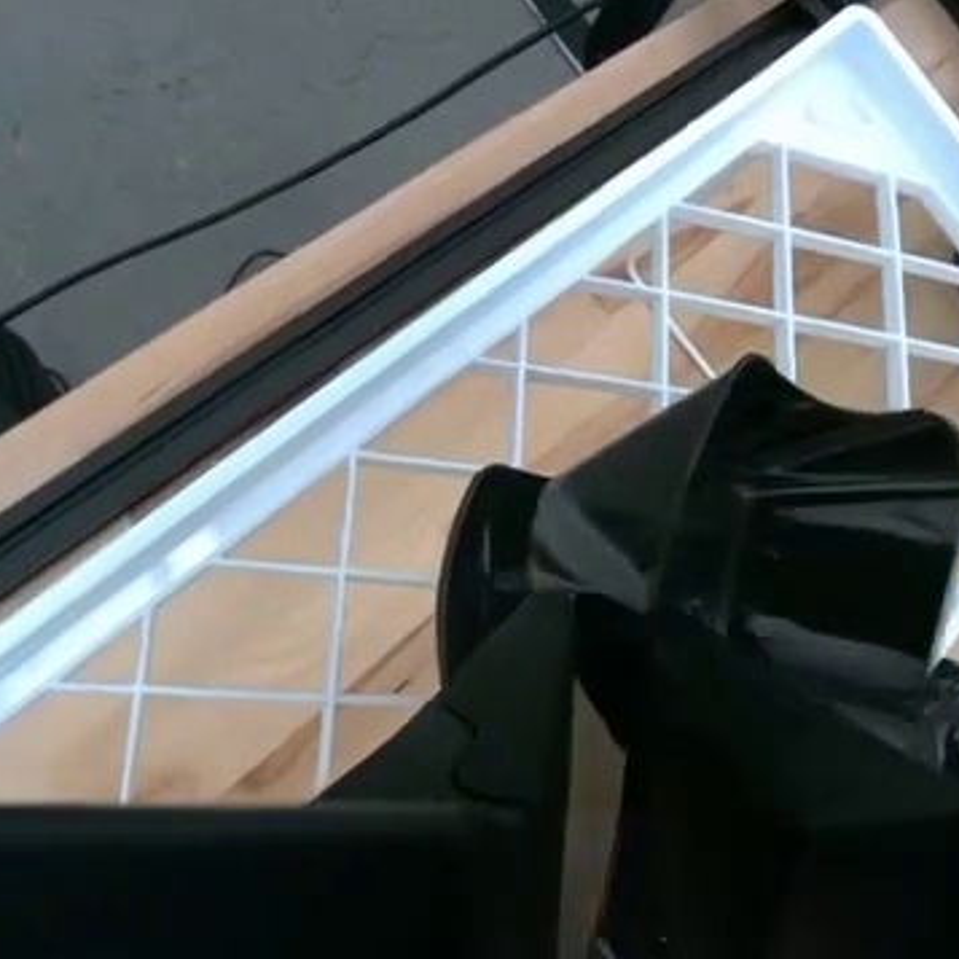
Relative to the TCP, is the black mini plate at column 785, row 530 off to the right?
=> yes
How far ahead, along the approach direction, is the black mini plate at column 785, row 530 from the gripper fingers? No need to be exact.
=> 1 centimetre
